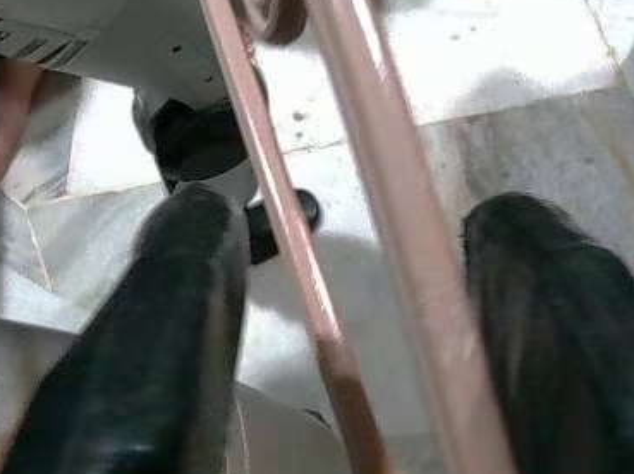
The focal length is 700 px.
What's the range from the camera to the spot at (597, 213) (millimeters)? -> 805
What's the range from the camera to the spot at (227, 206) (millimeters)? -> 92
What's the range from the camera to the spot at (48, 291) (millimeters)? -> 817
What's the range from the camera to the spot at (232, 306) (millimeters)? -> 87
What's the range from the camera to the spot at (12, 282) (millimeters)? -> 824
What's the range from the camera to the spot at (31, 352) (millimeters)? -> 226
